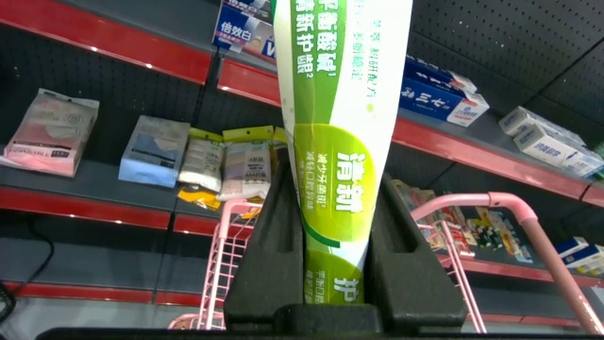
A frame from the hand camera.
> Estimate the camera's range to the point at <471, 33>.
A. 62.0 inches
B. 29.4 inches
B
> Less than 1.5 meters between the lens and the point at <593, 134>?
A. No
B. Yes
B
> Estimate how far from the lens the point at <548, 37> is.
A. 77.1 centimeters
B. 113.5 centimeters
A
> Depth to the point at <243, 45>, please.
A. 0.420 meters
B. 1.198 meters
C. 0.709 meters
A
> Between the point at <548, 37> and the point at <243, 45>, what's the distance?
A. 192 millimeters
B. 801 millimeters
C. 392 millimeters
B
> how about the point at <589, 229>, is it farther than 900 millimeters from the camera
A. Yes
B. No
A
